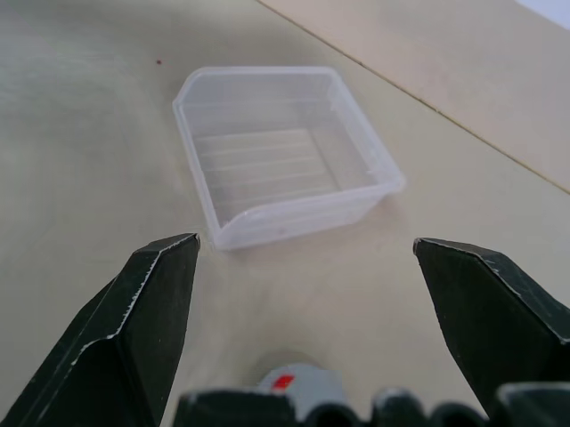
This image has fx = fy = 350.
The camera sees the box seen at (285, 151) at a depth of 9.6 in.
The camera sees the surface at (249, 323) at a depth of 6.8 in.
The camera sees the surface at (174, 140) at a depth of 8.7 in.
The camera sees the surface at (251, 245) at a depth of 7.7 in.
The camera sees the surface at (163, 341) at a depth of 2.8 in.
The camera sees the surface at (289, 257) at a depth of 7.8 in.
